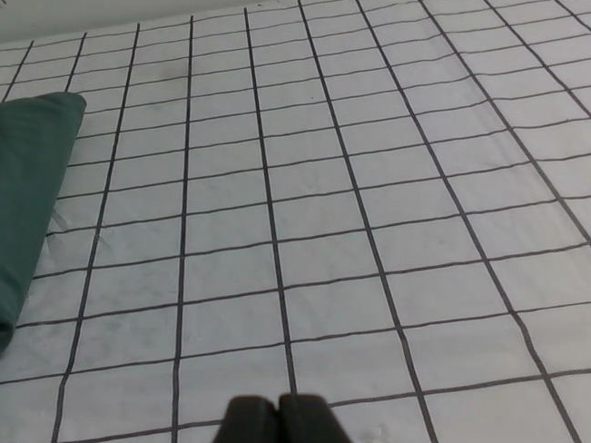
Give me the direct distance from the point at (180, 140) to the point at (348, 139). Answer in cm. That's roughly 10.2 cm.
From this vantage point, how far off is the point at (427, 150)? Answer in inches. Maybe 17.7 in.
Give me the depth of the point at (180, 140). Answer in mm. About 493 mm.
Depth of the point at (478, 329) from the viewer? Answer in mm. The point at (478, 329) sits about 324 mm away.
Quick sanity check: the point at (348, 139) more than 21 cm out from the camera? yes
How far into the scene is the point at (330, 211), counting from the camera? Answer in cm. 40.8 cm from the camera.
